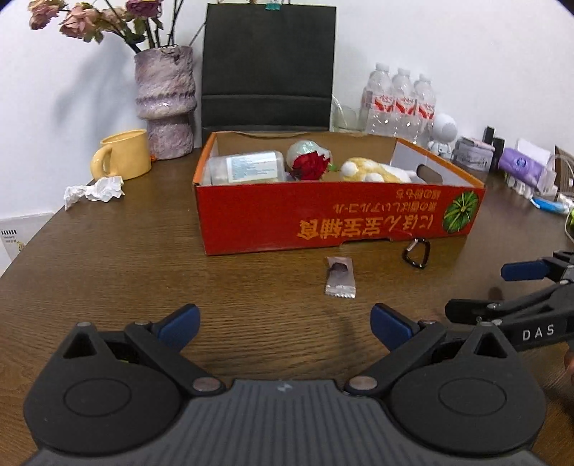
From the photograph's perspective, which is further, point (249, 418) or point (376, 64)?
point (376, 64)

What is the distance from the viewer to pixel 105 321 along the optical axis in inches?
6.73

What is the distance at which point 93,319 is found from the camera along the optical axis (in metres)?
0.170

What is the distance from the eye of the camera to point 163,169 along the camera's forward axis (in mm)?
461

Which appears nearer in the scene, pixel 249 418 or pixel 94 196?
pixel 249 418

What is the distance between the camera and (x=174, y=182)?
0.401m

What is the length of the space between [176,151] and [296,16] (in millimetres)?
369

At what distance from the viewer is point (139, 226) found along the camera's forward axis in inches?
11.36

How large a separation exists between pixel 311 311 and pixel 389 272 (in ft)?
0.295

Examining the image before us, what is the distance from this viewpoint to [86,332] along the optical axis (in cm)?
7.2

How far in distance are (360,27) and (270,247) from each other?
596mm

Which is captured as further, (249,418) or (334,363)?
(334,363)

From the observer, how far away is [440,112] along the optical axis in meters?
0.607

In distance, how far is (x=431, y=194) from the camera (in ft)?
0.811

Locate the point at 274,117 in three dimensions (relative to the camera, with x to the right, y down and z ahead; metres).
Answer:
(-0.022, -0.240, 0.487)

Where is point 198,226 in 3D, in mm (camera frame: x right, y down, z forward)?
(-98, -16, 291)

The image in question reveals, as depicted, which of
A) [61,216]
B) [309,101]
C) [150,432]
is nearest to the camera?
[150,432]

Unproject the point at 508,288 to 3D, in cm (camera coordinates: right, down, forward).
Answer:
(24.3, 5.2, 21.4)

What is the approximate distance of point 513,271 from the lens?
0.198 m

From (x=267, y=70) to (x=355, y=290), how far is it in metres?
0.436

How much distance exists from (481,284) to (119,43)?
83.3 centimetres

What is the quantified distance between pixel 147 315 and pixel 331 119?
22.35 inches

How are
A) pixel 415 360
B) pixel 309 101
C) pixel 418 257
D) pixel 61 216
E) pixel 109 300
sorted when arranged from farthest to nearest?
1. pixel 309 101
2. pixel 61 216
3. pixel 418 257
4. pixel 109 300
5. pixel 415 360
